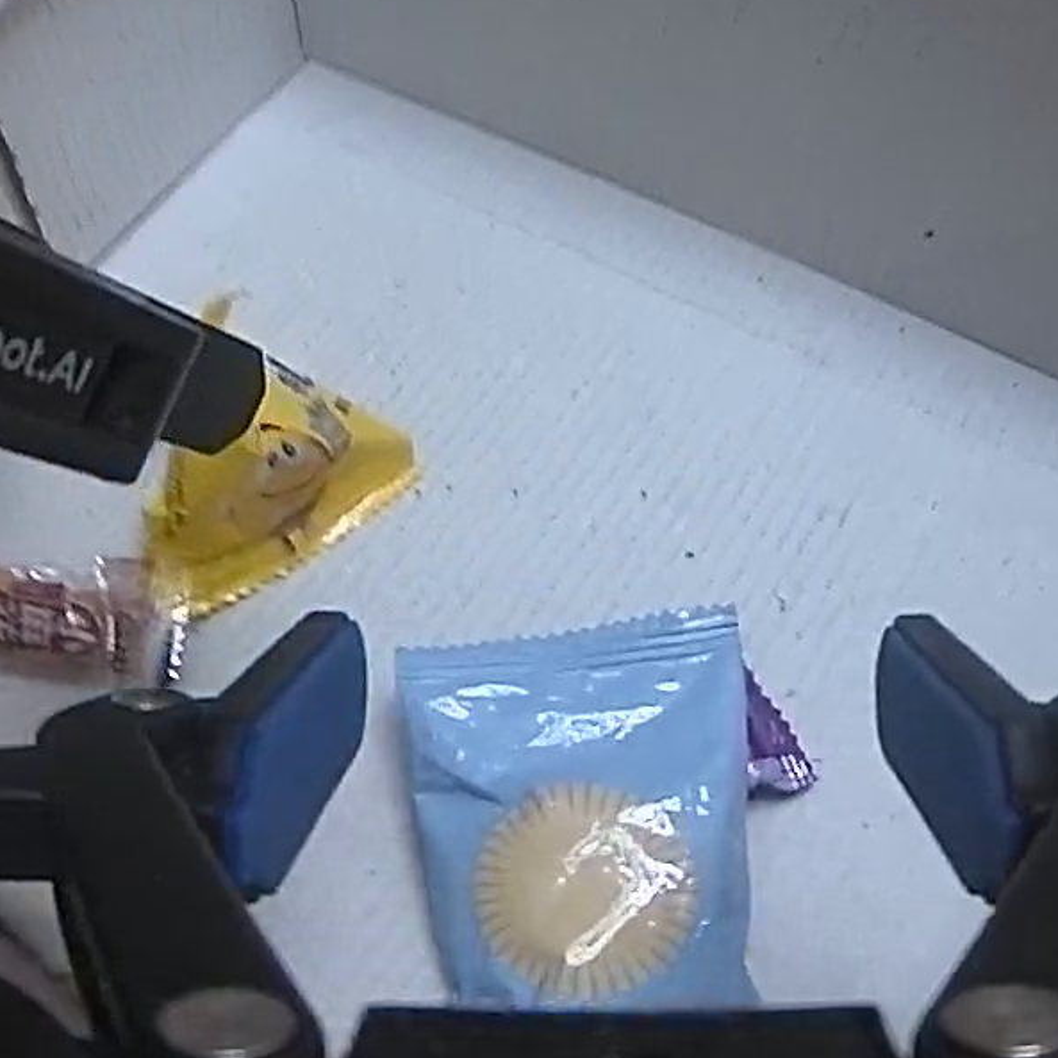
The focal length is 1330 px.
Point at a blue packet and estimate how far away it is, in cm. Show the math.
Position in the image: (578, 771)
Opposite edges: (421, 849), (745, 804)
Size in the image = sqrt((745 - 421)^2 + (849 - 804)^2) = 327 px
Physical size ≈ 5.4 cm
Distance = focal length * physical size / size in the image = 1330 * 5.4 / 327 = 22.0 cm
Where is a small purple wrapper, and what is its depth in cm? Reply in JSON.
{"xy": [787, 771], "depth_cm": 22.9}
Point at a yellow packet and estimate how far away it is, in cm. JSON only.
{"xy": [231, 546], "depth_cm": 25.1}
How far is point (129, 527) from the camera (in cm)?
26.4
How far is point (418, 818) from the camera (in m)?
0.214
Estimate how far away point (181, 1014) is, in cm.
5.6
